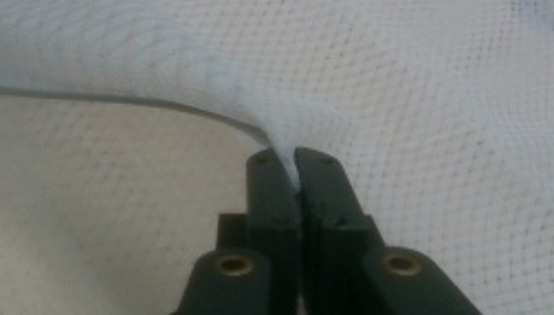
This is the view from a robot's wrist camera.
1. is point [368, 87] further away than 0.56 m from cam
No.
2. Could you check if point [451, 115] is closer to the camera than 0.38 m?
Yes.
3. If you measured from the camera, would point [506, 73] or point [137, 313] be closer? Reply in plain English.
Point [137, 313] is in front.
